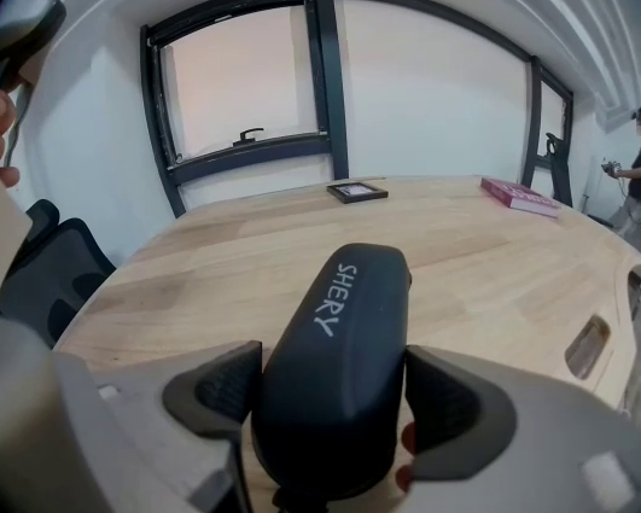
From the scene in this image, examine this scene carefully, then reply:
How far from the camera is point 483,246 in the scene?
0.668ft

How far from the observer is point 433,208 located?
0.333 metres

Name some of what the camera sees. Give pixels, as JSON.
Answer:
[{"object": "glasses case", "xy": [336, 321]}]

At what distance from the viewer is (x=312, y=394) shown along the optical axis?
2.59 inches

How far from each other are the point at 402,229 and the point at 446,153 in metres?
1.147

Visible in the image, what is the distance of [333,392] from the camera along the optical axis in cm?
6.4

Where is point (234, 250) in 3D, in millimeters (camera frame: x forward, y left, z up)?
(279, 137, 10)

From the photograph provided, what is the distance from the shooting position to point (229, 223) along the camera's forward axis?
0.390 m

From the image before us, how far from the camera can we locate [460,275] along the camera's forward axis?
168mm

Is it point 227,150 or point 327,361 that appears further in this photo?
point 227,150

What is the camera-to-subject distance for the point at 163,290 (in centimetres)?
21.2

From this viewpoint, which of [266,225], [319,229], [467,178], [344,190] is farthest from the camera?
[467,178]

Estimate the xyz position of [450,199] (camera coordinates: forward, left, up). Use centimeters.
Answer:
(37.1, -31.5, 13.9)

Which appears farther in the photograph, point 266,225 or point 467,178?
point 467,178

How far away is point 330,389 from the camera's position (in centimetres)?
6.5

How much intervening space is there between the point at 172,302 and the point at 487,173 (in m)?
1.833

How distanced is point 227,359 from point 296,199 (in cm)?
45.2

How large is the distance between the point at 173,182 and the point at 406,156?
1338 mm
